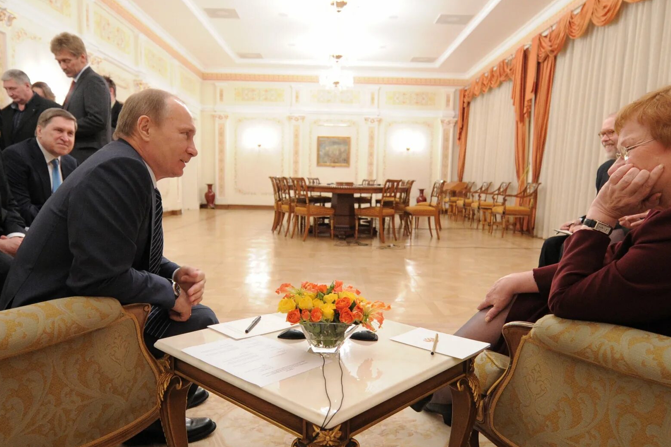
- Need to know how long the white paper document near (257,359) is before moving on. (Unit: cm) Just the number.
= 29
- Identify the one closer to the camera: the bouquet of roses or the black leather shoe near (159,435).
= bouquet of roses
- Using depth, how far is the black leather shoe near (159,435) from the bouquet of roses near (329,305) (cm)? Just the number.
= 76
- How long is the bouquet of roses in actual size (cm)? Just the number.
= 23
